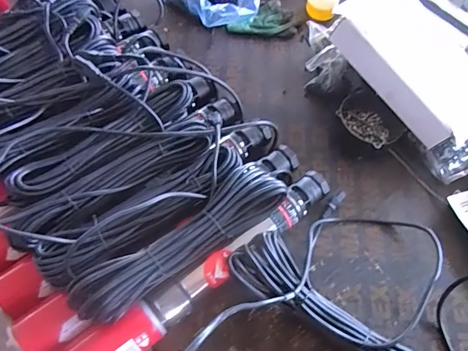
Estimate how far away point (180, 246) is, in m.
0.558
